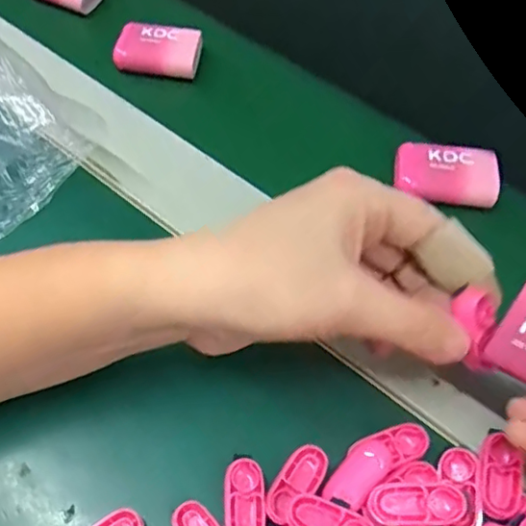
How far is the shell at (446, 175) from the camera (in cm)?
30.7
